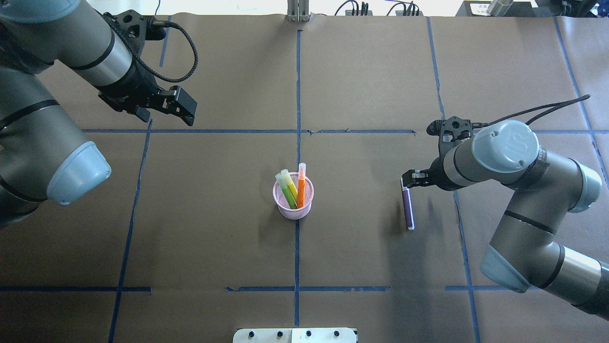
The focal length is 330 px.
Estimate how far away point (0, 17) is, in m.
0.339
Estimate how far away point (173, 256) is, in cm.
78.3
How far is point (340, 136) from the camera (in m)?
0.894
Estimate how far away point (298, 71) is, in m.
0.970
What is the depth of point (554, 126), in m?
0.904
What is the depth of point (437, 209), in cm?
82.6
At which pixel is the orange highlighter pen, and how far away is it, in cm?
(301, 176), 74.1 cm
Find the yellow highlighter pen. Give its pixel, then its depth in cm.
(289, 179), 75.0 cm
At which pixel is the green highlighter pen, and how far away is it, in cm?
(279, 178), 73.5 cm
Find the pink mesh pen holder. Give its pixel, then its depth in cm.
(302, 213), 80.3 cm
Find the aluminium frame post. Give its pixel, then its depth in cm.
(298, 10), 99.2 cm
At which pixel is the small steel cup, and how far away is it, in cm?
(496, 7), 107.8 cm
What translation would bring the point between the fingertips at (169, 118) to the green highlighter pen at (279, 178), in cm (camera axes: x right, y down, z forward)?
20.4, 11.7, 9.8
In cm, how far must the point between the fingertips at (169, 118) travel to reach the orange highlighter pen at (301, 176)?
29.5
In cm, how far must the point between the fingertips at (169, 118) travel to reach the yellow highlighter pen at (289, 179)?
27.8
